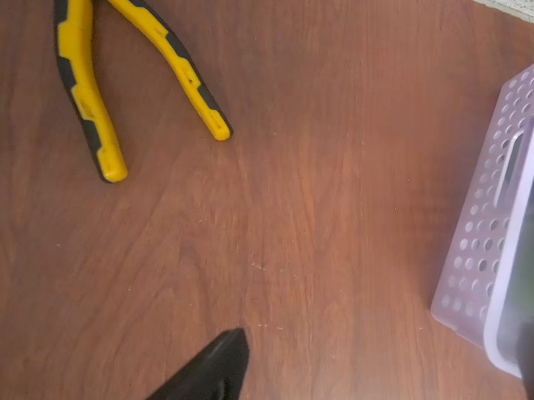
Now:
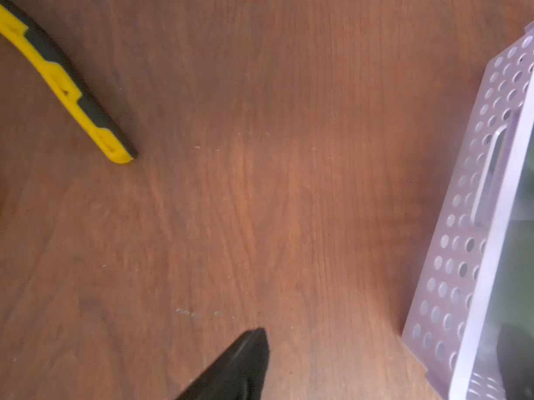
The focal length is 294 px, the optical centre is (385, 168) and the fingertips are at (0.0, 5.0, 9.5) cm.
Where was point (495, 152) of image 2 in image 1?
[513, 152]
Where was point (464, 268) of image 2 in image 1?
[489, 243]
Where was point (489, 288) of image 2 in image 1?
[512, 257]
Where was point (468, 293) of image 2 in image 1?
[495, 260]
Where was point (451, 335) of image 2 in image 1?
[479, 295]
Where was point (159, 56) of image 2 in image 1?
[251, 61]
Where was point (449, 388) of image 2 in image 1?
[482, 332]
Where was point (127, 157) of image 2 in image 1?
[227, 134]
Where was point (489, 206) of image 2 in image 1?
[510, 191]
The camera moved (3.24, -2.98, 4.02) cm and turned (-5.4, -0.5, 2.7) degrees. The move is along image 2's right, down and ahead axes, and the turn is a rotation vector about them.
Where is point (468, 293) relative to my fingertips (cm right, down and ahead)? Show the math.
Match in image 1: (495, 260)
Lens distortion: small
Corrected for the turn = (495, 260) rotated by (5.4, 0.5, -2.7) degrees = (499, 225)
Parallax in y = 225 - 293 = -68 px
Pixels from centre = 225 - 168 = 57 px
Depth = (focal length · move down - pixels from centre · move ahead) / parallax = (294 · (-2.98) - 57 · 4.02) / (-68) = (-876.12 - 229.14) / (-68) = -1105.26 / (-68) = 16.3 cm
Right of the camera ≈ 4.6 cm
Down from the camera ≈ 6.5 cm
Offset = (right, down, depth) - fingertips = (4.6, 6.5, 16.3) - (0.0, 5.0, 9.5) = (4.6, 1.5, 6.8) cm
Between the fingers? no
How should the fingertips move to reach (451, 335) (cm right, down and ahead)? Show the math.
Match in image 1: (479, 295)
Lens distortion: small
Corrected for the turn = (479, 295) rotated by (5.4, 0.5, -2.7) degrees = (484, 259)
Parallax in y = 259 - 335 = -76 px
Pixels from centre = 259 - 168 = 91 px
Depth = (focal length · move down - pixels from centre · move ahead) / parallax = (294 · (-2.98) - 91 · 4.02) / (-76) = (-876.12 - 365.82) / (-76) = -1241.94 / (-76) = 16.3 cm
Right of the camera ≈ 3.6 cm
Down from the camera ≈ 8.7 cm
Offset = (right, down, depth) - fingertips = (3.6, 8.7, 16.3) - (0.0, 5.0, 9.5) = (3.6, 3.7, 6.8) cm
Between the fingers? no
